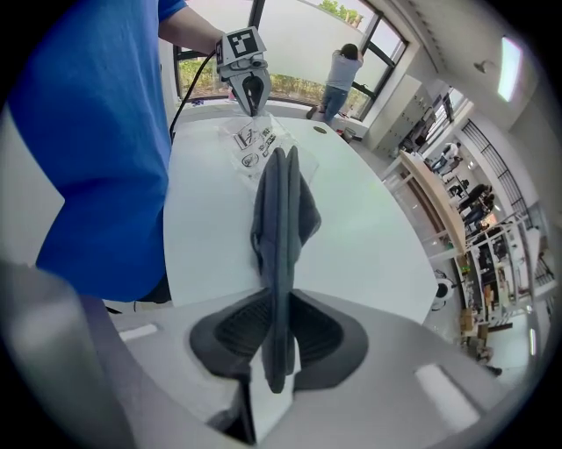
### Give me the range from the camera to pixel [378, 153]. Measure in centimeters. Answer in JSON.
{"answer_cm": 251.2}

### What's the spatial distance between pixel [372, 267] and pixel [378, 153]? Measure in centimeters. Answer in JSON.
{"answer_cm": 356.2}

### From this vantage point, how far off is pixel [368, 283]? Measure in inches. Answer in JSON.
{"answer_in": 8.0}

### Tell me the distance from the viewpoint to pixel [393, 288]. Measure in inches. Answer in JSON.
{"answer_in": 8.2}

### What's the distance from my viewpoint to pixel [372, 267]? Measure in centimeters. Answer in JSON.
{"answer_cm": 22.1}

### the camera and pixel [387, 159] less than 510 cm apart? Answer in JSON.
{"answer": true}

